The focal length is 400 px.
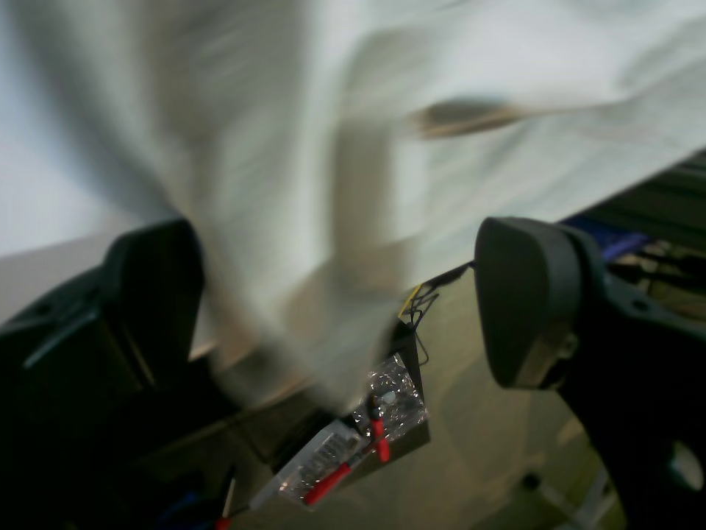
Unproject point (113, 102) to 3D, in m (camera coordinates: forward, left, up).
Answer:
(0.108, 0.065, 0.044)

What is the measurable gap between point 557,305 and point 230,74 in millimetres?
107

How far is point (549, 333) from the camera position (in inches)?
2.83

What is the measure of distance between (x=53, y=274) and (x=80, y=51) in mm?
63

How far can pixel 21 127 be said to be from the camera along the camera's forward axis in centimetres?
10.2

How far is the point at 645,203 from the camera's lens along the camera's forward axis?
298 mm

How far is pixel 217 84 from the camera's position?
0.118 m

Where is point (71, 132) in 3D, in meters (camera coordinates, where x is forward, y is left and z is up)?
(0.107, 0.076, 0.036)

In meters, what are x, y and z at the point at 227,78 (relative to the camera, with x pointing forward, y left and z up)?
(0.118, 0.037, 0.055)

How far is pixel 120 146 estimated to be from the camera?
0.113 m

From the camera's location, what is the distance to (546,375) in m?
0.076

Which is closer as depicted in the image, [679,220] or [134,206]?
[134,206]

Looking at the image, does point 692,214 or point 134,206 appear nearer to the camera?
point 134,206

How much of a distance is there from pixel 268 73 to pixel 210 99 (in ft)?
0.061

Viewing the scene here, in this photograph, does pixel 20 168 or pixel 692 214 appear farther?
pixel 692 214

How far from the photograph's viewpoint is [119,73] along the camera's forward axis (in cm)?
10.7

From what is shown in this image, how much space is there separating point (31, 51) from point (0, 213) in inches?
1.71

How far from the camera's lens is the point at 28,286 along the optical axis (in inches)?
4.59

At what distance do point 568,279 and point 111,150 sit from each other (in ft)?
0.391

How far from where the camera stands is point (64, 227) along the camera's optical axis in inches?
4.51
